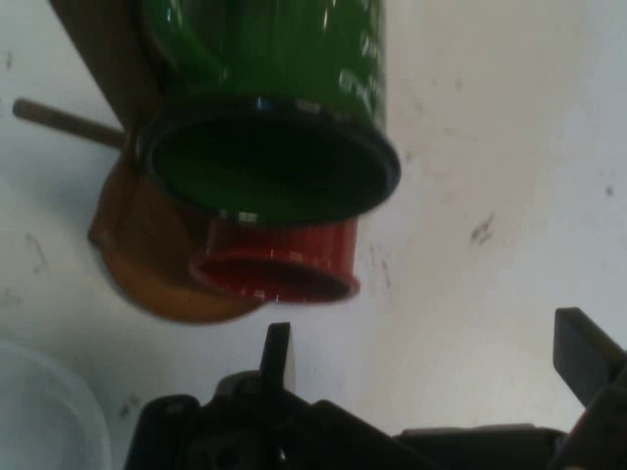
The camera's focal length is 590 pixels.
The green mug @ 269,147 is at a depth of 0.238 m.
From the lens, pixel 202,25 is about 0.175 m away.
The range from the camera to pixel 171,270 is 0.393 m.
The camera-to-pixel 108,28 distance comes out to 0.170 m.
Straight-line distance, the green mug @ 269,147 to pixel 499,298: 0.241 m.
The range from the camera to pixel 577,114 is 0.447 m.
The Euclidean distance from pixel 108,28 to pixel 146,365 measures 0.270 m.
